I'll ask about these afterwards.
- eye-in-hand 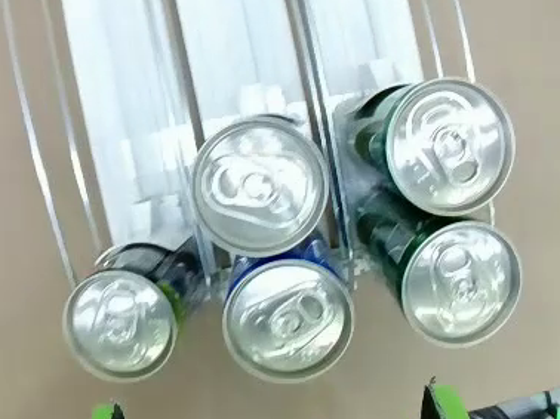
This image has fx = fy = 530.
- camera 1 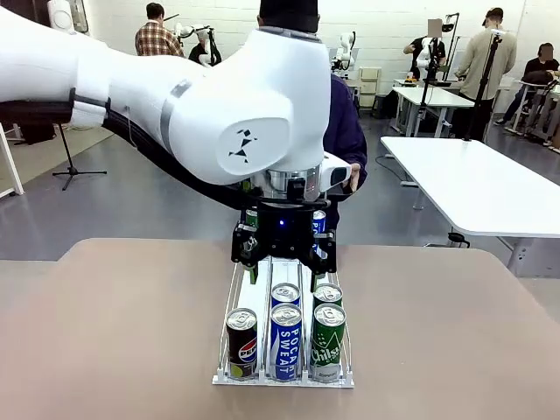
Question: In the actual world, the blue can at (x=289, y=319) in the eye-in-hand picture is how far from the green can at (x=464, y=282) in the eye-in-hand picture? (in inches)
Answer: That's roughly 2.9 inches.

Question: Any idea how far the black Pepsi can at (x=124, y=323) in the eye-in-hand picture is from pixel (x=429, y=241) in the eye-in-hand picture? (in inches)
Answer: It's about 5.3 inches.

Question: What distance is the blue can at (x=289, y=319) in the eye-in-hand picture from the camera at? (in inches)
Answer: 8.2 inches, roughly.

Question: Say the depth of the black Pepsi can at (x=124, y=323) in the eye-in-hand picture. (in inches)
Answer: I'd say 8.8 inches.

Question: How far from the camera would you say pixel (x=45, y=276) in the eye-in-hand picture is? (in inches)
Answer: 13.8 inches.

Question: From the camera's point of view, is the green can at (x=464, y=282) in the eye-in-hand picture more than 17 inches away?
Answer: No.

